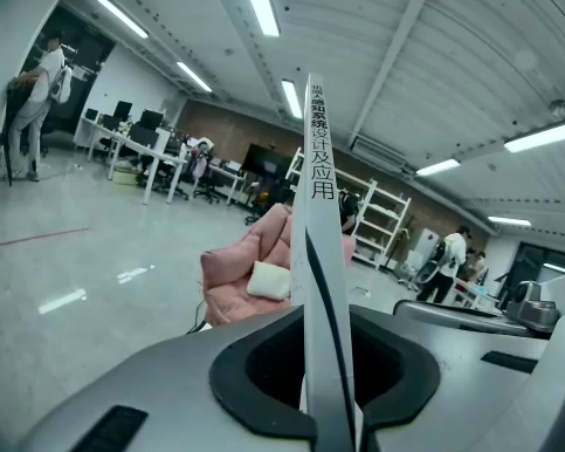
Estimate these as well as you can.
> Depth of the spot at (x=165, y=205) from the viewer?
Somewhere near 2.65 metres.
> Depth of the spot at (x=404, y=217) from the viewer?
Somewhere near 3.92 metres.
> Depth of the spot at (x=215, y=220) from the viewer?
Somewhere near 3.08 metres.
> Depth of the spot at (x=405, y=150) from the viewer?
Somewhere near 3.09 metres.
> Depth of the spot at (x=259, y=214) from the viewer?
Somewhere near 3.65 metres.
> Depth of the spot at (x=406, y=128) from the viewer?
Somewhere near 2.36 metres.
